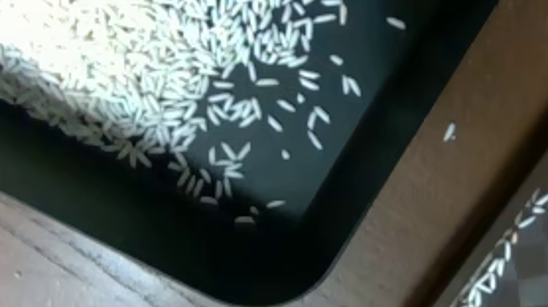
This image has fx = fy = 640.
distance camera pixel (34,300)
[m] Looks like 0.239 m.
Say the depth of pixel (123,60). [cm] It's about 21.4 cm away.
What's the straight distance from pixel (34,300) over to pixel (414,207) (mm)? 138 mm or so.
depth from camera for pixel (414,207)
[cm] Approximately 22.0 cm.
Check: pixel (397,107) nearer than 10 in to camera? yes
